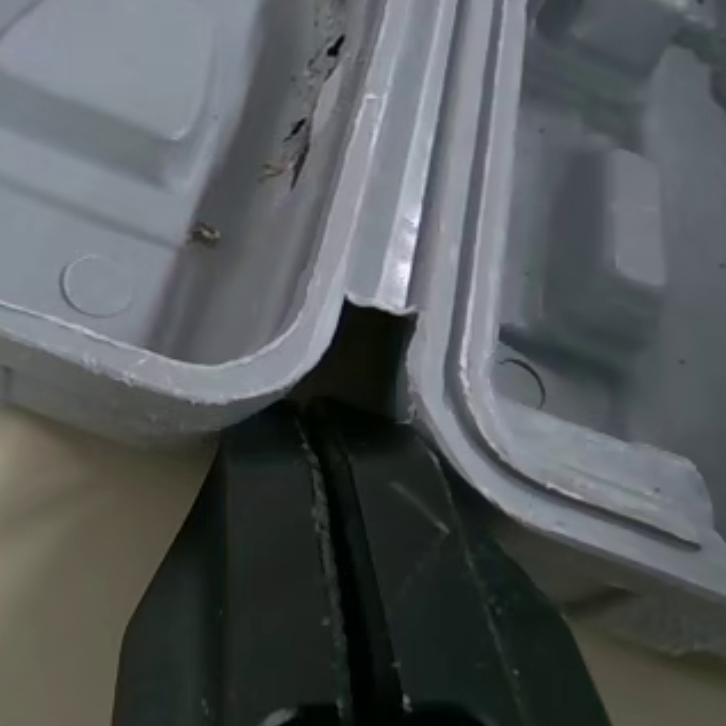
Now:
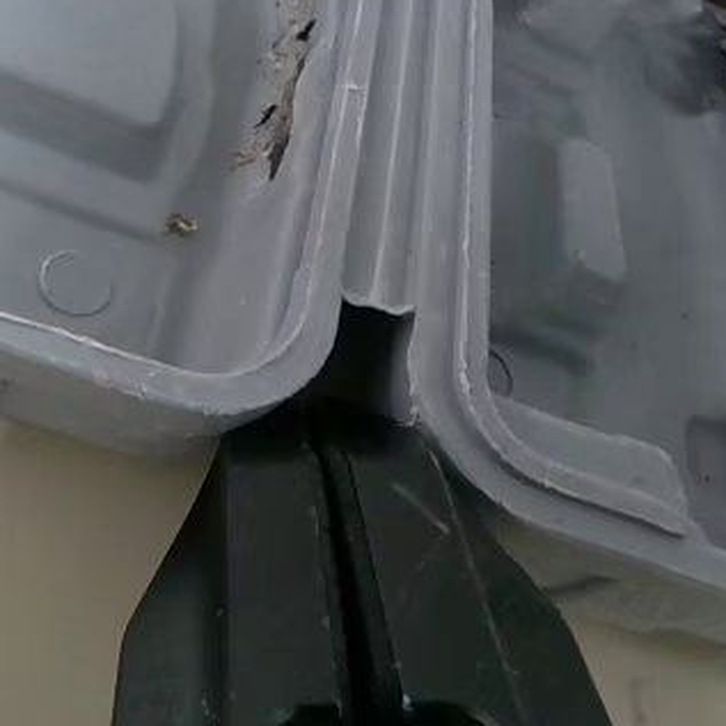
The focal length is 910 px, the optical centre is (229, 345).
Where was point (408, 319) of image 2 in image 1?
[411, 319]
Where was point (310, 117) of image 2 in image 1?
[329, 127]
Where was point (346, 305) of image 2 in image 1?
[349, 305]
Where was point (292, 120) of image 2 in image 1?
[313, 130]
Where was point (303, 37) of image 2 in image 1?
[333, 53]
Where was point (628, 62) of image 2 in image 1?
[688, 76]
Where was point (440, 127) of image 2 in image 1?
[461, 132]
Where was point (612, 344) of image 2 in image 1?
[655, 358]
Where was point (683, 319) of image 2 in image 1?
out of view
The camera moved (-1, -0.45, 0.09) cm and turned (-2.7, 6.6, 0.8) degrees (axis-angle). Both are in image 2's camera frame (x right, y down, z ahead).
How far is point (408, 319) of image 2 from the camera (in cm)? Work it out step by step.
Match in image 1: (411, 319)
Lens distortion: small
Corrected for the turn = (411, 319) rotated by (2.7, -6.6, -0.8) degrees = (304, 275)
Parallax in x = 304 - 408 = -104 px
Pixels from centre = 304 - 229 = 75 px
Depth = (focal length × move right - pixels from centre × move ahead) / parallax = (910 × (-1) - 75 × 0.09) / (-104) = (-910 - 6.75) / (-104) = -916.75 / (-104) = 8.8 cm
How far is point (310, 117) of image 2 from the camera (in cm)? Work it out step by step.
Match in image 1: (329, 127)
Lens distortion: small
Corrected for the turn = (329, 127) rotated by (2.7, -6.6, -0.8) degrees = (221, 82)
Parallax in x = 221 - 310 = -89 px
Pixels from centre = 221 - 229 = -8 px
Depth = (focal length × move right - pixels from centre × move ahead) / parallax = (910 × (-1) - (-8) × 0.09) / (-89) = (-910 - (-0.72)) / (-89) = -909.28 / (-89) = 10.2 cm
